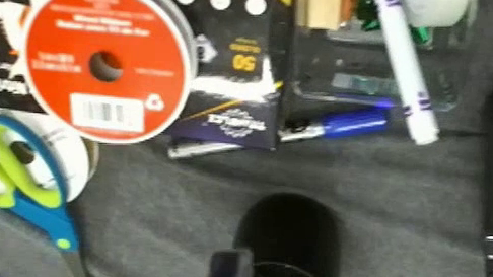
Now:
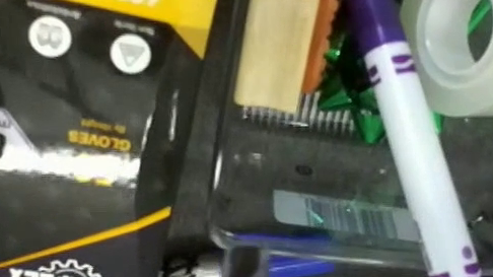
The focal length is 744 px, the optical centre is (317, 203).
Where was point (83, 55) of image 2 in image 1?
[235, 7]
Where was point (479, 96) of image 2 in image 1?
[428, 16]
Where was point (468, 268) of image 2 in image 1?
[420, 102]
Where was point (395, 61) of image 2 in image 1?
[387, 0]
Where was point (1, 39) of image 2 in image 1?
[200, 2]
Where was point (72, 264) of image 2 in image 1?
[237, 111]
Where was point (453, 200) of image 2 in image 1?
[418, 70]
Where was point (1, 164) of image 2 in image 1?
[204, 61]
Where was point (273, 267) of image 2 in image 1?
[353, 127]
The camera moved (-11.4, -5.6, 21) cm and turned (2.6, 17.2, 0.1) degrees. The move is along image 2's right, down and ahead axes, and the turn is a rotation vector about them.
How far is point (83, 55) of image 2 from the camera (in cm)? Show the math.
In image 1: (235, 7)
Lens distortion: small
Without the rotation = (235, 7) rotated by (-2.6, -17.2, -0.1) degrees = (-4, 29)
Parallax in x = -4 - 83 = -87 px
Pixels from centre = -4 - 317 = -321 px
Depth = (focal length * move right - pixels from centre * move ahead) / parallax = (744 * (-11.4) - (-321) * 21) / (-87) = (-8481.6 - (-6741)) / (-87) = -1740.6 / (-87) = 20.0 cm
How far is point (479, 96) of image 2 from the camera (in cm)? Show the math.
In image 1: (428, 16)
Lens distortion: small
Without the rotation = (428, 16) rotated by (-2.6, -17.2, -0.1) degrees = (203, 52)
Parallax in x = 203 - 479 = -276 px
Pixels from centre = 203 - 317 = -114 px
Depth = (focal length * move right - pixels from centre * move ahead) / parallax = (744 * (-11.4) - (-114) * 21) / (-276) = (-8481.6 - (-2394)) / (-276) = -6087.6 / (-276) = 22.1 cm
